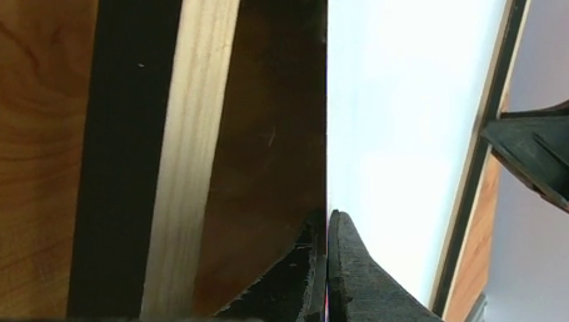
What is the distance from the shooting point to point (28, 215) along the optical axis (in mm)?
141

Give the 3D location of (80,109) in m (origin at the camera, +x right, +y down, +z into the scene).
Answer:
(-0.054, -0.014, 0.149)

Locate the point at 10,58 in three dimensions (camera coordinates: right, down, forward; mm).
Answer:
(-63, -24, 131)

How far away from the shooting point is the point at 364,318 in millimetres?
78

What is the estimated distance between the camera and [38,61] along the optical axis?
0.448ft

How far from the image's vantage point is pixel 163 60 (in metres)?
0.087

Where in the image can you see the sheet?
[405, 44]

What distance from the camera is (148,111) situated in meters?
0.089

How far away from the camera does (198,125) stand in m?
0.095

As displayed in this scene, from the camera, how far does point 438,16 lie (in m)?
0.285

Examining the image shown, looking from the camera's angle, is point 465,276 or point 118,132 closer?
point 118,132

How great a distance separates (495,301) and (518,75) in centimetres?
31.6

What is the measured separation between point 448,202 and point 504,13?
0.141 m

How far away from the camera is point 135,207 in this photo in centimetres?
9.3

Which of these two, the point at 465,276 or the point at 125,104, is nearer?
the point at 125,104

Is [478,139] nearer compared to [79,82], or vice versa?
[79,82]

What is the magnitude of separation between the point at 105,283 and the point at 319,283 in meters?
0.037
